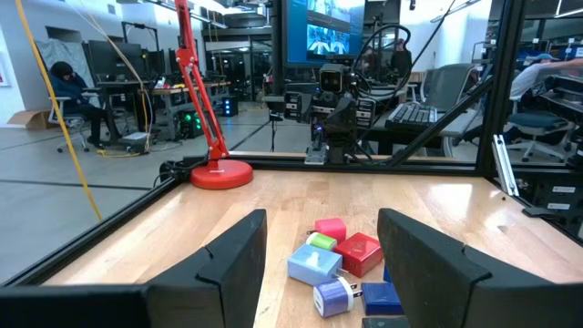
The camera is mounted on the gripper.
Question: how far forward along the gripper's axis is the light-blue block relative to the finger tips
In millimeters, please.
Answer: 197

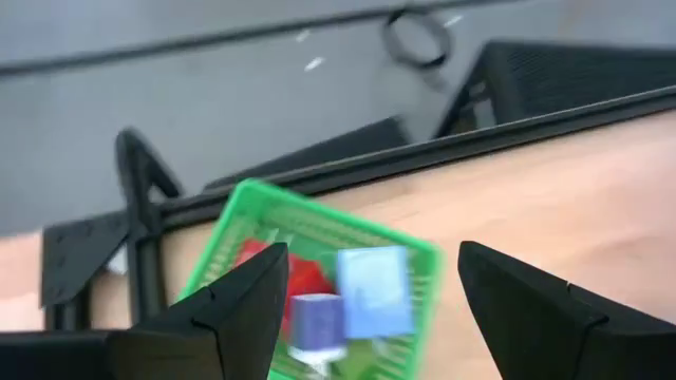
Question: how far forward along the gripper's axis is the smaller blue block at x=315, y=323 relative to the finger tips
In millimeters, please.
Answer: 63

